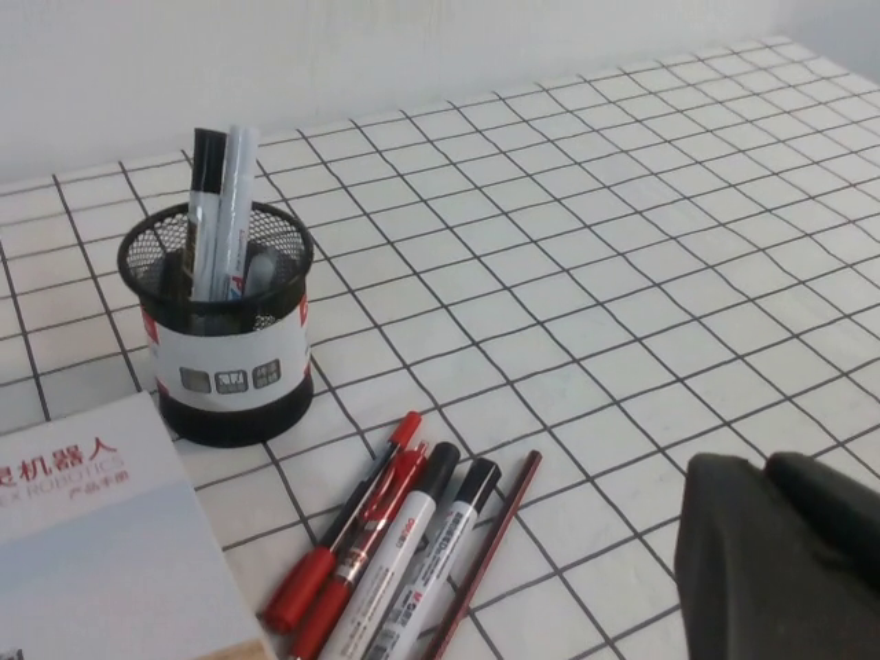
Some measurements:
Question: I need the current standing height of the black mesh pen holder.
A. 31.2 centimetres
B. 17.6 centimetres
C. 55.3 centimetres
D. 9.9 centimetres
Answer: D

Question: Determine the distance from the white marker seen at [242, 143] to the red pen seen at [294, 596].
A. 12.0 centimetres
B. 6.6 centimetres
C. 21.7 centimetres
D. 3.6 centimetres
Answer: C

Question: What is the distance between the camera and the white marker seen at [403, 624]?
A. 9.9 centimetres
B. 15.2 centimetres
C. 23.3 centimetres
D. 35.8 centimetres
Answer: D

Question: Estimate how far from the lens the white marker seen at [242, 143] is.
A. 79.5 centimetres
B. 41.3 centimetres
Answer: B

